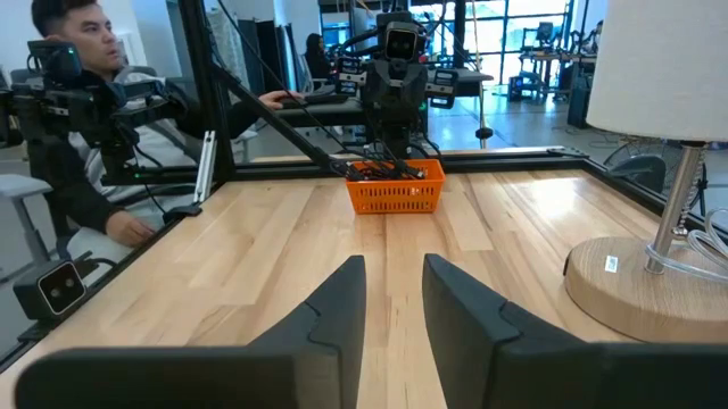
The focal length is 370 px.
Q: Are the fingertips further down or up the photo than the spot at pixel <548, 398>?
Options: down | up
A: up
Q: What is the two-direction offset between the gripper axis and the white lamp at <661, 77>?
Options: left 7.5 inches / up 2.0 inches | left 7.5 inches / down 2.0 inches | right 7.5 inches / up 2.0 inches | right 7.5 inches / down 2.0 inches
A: right 7.5 inches / up 2.0 inches
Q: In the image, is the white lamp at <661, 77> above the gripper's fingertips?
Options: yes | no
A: yes
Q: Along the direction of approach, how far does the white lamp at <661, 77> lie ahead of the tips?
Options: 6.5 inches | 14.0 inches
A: 6.5 inches
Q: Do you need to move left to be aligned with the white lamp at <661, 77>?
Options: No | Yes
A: No
